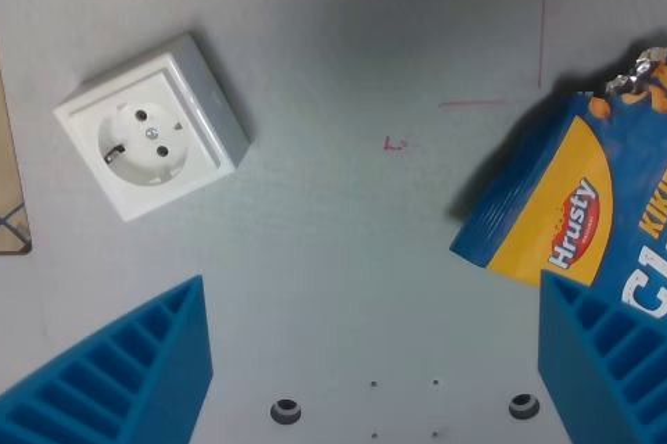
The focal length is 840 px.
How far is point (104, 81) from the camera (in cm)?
37.7
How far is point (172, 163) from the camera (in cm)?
39.2
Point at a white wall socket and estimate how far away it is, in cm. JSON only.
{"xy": [156, 131], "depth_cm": 38.7}
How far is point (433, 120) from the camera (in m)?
0.430
